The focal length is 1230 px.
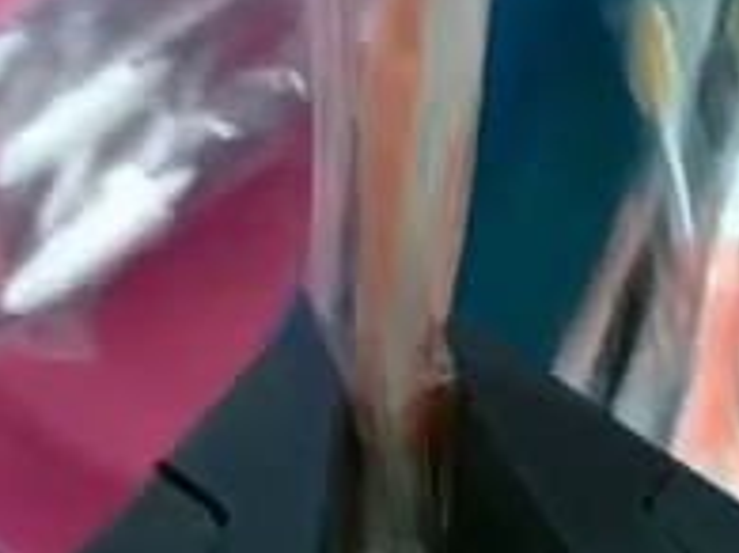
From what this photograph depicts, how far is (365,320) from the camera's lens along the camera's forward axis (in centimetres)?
9.1

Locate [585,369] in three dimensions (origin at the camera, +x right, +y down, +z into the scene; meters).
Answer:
(0.053, 0.022, 0.313)

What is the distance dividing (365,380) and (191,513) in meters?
0.02

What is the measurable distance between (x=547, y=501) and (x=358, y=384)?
0.073ft

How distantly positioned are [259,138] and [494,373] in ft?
0.81

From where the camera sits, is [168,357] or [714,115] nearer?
[714,115]

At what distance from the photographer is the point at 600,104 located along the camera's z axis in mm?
340

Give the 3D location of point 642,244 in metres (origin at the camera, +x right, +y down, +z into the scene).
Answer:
(0.068, -0.009, 0.316)

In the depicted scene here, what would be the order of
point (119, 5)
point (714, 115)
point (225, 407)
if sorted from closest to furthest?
point (225, 407), point (714, 115), point (119, 5)

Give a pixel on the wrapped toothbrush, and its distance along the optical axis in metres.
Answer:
[403,350], 0.092 metres

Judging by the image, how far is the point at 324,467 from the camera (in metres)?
0.08

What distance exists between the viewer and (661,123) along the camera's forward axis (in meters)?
0.31

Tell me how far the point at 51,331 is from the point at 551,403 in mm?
259

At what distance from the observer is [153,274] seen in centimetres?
35.9

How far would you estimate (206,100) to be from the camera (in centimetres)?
33.2

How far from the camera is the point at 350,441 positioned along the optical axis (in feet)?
0.30

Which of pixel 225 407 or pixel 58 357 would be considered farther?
pixel 58 357

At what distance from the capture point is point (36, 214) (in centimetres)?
32.9
